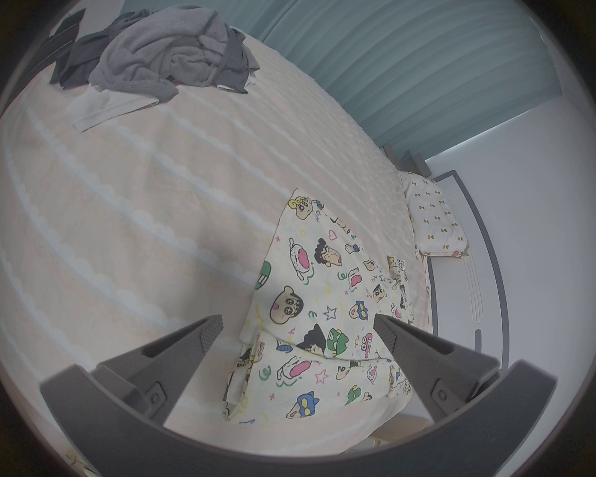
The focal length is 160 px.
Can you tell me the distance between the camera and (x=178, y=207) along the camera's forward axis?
15.6 cm

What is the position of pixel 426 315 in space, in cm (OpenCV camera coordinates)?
(67.2, 39.7, 64.4)

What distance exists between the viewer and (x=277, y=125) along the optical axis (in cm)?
31.7

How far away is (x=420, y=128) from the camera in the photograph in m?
1.01

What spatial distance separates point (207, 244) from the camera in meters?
0.17

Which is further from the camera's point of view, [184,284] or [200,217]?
[200,217]

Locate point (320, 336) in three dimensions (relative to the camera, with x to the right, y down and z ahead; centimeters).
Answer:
(3.4, 14.1, 21.0)

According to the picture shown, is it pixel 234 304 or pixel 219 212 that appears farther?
pixel 219 212

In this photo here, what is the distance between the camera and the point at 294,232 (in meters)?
0.24

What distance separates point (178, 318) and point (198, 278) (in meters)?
0.04

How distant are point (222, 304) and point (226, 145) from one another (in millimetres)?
227

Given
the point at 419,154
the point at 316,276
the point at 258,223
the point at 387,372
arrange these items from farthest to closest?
the point at 419,154
the point at 387,372
the point at 316,276
the point at 258,223

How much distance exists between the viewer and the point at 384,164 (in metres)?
0.87

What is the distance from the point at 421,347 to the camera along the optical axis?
0.05 meters

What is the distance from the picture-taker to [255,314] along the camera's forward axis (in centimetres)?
16.9

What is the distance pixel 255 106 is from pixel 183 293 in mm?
388

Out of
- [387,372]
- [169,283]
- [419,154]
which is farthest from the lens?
[419,154]

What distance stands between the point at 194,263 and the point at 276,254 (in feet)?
0.34

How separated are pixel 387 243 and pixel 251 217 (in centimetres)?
44.7

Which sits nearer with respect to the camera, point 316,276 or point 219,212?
point 219,212

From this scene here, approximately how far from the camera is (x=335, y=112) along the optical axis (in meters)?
0.64

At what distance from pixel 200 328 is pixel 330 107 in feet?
2.93

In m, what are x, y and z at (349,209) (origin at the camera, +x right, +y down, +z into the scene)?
(0.127, -0.072, 0.381)
